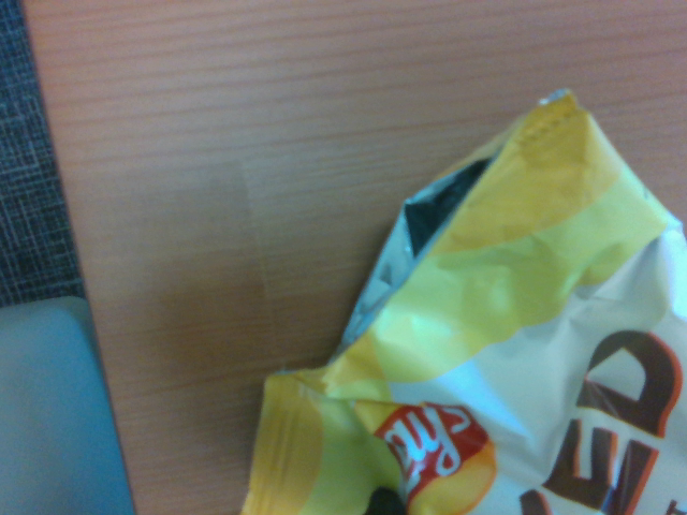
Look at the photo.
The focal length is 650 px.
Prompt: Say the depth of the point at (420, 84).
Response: 0.133 meters

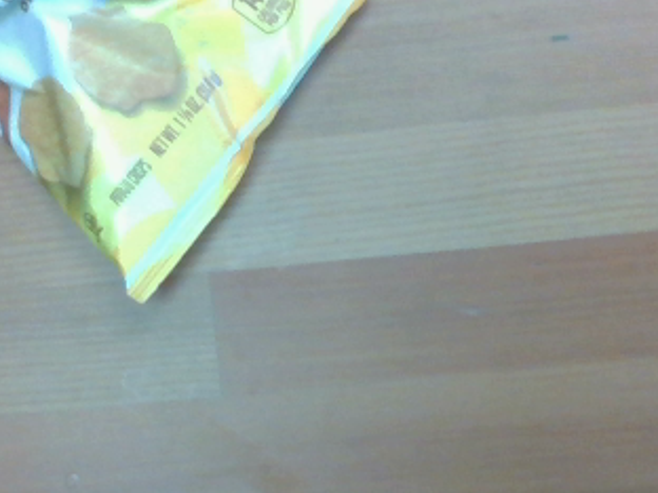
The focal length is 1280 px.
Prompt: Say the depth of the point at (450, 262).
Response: 0.441 meters

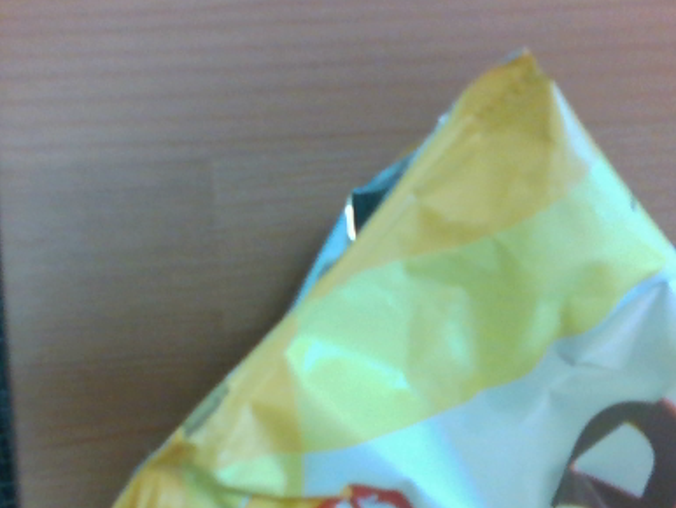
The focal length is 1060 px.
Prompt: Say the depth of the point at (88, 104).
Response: 0.182 meters

